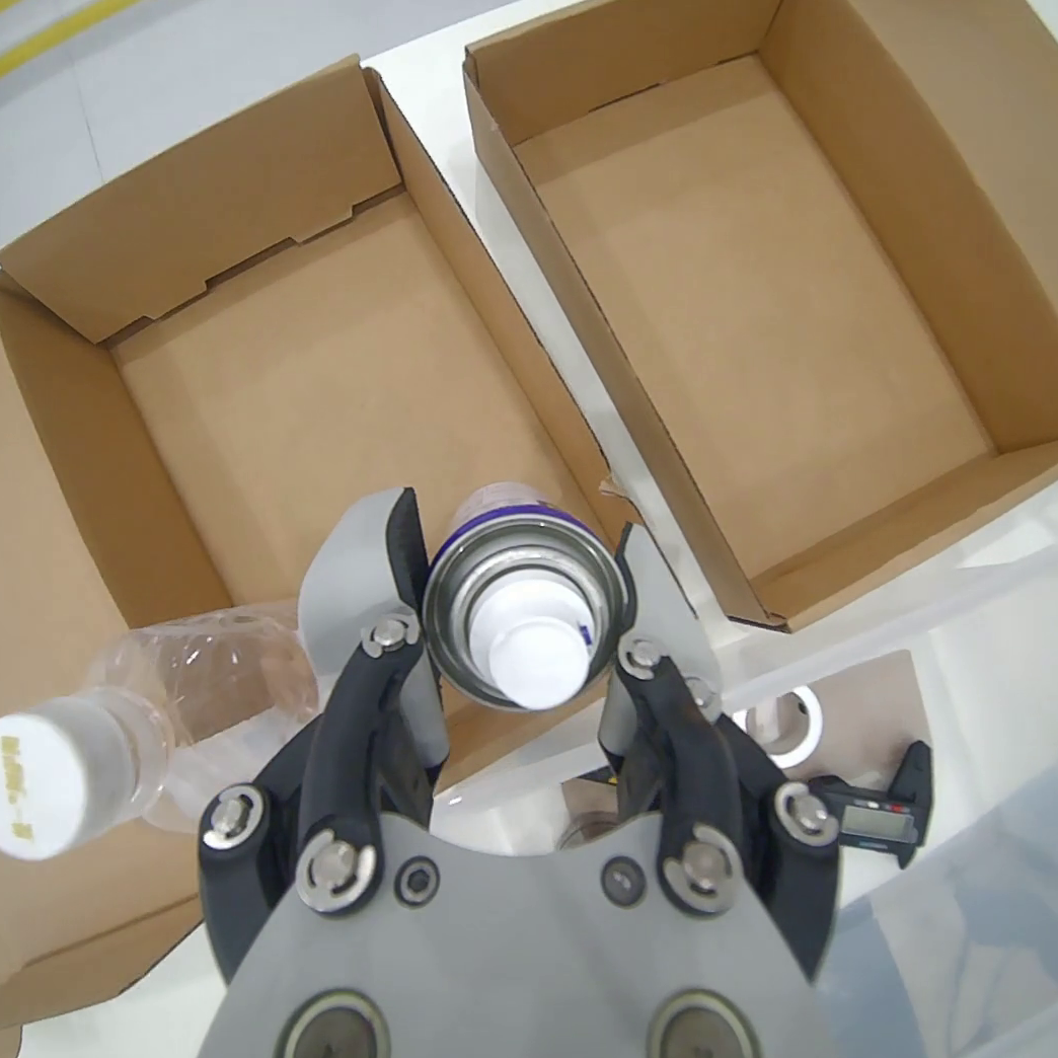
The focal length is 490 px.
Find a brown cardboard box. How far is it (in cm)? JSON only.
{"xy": [866, 273], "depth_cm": 28.8}
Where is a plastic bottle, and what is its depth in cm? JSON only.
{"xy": [181, 711], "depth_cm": 11.5}
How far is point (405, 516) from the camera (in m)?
0.12
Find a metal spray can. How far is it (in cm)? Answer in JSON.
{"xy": [524, 603], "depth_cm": 9.6}
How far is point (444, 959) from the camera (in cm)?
5.2
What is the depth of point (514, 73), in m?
0.24
